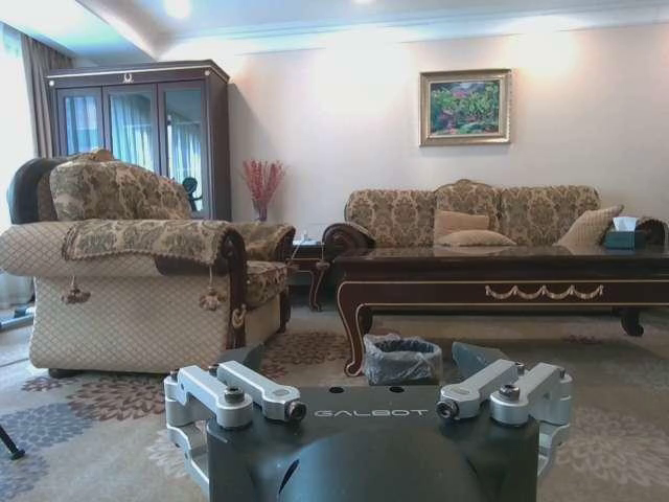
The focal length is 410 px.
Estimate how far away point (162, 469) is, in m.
1.10
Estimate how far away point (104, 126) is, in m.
3.67
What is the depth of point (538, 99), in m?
3.64
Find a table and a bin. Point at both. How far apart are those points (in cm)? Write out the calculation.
Table: pixel (501, 286), depth ~ 168.4 cm
Bin: pixel (402, 359), depth ~ 118.2 cm
Offset in the image plane ~ 51.4 cm
Depth offset = 168.4 - 118.2 = 50.2 cm
Distance = sqrt(offset in the image plane**2 + depth offset**2) = sqrt(51.4**2 + 50.2**2) = 71.8 cm
